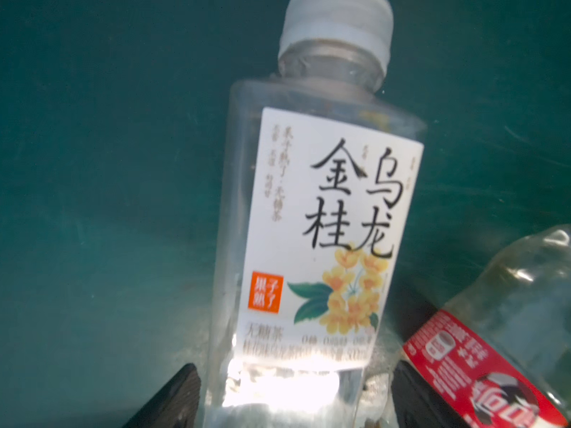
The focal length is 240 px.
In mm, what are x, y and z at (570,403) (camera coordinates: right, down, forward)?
(118, 73, 88)

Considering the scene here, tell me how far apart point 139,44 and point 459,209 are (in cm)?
18.1

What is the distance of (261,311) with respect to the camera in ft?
0.273

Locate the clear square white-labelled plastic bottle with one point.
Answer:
(313, 222)

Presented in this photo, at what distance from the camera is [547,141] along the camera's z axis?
131mm

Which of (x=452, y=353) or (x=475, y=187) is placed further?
(x=475, y=187)

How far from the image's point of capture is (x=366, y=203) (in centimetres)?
7.9

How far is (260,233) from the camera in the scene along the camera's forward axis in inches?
3.02

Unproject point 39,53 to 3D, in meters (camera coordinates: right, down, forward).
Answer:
(-0.109, -0.066, 0.117)

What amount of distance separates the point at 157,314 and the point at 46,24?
0.446 feet

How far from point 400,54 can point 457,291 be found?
5.15 inches

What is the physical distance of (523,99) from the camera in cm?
12.8

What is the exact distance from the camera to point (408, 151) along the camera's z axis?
0.080 metres

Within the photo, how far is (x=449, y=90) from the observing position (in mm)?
126

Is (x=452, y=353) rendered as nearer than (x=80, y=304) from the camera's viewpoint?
Yes

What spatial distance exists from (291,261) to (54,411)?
181 millimetres

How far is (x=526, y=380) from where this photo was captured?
0.092m

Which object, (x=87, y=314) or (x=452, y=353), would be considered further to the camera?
(x=87, y=314)
